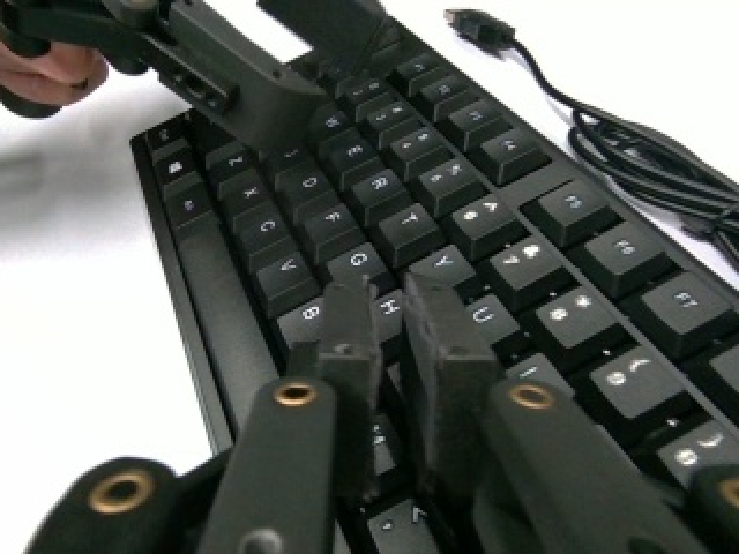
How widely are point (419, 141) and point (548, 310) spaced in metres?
0.074

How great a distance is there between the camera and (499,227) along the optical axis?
14.1 cm

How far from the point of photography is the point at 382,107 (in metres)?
0.186

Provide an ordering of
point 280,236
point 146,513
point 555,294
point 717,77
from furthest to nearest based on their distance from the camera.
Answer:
point 717,77 > point 280,236 > point 555,294 > point 146,513

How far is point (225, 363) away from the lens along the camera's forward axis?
134mm

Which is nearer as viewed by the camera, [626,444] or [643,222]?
[626,444]

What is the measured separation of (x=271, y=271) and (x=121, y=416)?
0.064 m

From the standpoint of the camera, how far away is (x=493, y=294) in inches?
5.35

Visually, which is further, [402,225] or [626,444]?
[402,225]

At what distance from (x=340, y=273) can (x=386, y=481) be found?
58mm

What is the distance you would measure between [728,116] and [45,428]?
0.820 feet

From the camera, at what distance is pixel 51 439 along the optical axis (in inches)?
5.74

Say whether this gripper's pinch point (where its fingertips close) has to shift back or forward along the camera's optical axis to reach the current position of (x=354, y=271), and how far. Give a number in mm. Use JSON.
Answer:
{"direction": "forward", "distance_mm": 29}

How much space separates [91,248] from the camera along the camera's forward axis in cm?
19.2

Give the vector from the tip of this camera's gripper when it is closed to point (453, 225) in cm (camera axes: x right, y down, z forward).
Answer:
(2.3, -2.2, 3.4)

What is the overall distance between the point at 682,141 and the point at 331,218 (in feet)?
0.407

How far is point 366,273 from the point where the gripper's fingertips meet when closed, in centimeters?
3.0

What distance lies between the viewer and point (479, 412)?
2.75 inches

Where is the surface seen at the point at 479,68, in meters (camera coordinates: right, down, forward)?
(0.048, -0.091, 0.223)

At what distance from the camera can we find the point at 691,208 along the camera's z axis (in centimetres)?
15.1

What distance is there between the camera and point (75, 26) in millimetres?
117

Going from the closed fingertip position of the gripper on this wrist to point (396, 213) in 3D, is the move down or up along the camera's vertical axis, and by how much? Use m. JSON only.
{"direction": "up", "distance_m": 0.026}

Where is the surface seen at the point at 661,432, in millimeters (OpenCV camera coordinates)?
(60, 32, 107)

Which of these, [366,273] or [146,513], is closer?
[146,513]

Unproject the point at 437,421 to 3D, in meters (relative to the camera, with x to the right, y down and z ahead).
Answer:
(0.009, 0.020, 0.071)

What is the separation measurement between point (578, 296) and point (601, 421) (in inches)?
1.17

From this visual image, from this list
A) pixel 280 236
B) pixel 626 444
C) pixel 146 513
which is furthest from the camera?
pixel 280 236
